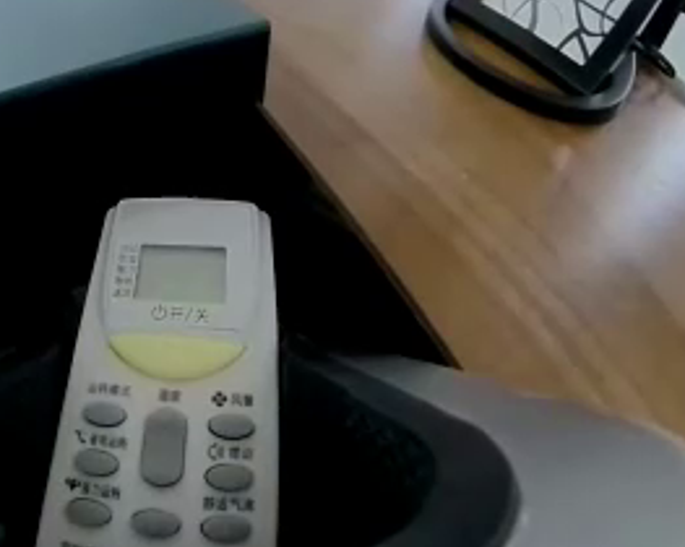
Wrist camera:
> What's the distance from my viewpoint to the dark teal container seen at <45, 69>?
Estimated at 7.4 cm.
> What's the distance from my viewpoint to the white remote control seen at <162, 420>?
Estimated at 8.4 cm.
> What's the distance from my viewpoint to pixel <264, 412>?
Estimated at 9.4 cm.
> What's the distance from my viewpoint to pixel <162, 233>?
Estimated at 9.3 cm.
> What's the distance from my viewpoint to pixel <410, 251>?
Estimated at 16.5 cm.
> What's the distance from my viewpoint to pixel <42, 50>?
Estimated at 7.7 cm.
